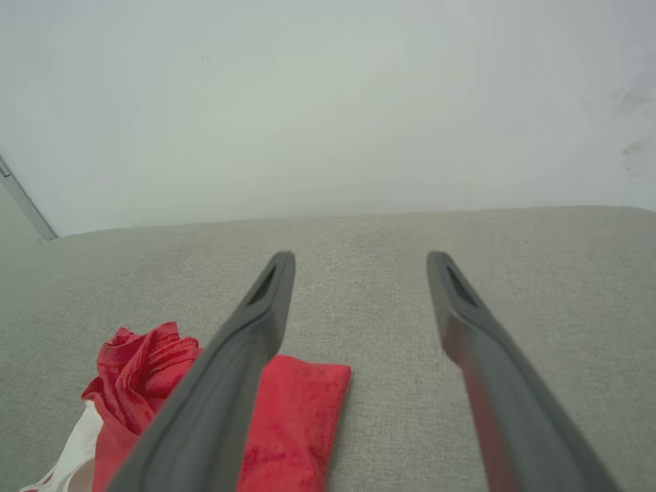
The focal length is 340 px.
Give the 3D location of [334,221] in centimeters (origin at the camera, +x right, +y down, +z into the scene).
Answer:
(1.1, -4.0, 52.2)

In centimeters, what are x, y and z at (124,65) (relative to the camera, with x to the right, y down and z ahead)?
(-40.2, -35.9, 67.5)

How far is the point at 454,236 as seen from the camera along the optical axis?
420 millimetres

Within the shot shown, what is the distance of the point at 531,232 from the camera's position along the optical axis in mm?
399

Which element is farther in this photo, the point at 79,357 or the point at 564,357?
the point at 79,357

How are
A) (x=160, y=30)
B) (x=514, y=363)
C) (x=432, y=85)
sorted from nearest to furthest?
(x=514, y=363) < (x=432, y=85) < (x=160, y=30)

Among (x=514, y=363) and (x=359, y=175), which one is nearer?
(x=514, y=363)

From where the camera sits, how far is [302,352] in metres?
0.30

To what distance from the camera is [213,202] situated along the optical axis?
798 millimetres

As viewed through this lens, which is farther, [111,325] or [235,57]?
[235,57]

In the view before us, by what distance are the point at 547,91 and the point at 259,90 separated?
1.672ft

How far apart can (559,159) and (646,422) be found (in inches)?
19.79

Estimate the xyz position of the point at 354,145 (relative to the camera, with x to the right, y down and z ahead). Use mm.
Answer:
(53, -198, 645)

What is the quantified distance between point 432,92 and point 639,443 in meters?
0.54

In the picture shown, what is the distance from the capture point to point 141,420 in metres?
0.23

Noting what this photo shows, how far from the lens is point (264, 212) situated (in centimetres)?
77.7

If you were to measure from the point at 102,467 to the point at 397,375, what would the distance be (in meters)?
0.21

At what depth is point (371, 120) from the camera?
61.4cm

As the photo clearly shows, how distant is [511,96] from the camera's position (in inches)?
21.03

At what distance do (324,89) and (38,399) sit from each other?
579mm

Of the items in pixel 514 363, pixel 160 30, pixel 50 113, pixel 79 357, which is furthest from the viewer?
pixel 50 113

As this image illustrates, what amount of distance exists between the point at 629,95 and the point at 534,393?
26.82 inches

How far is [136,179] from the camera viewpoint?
2.705ft
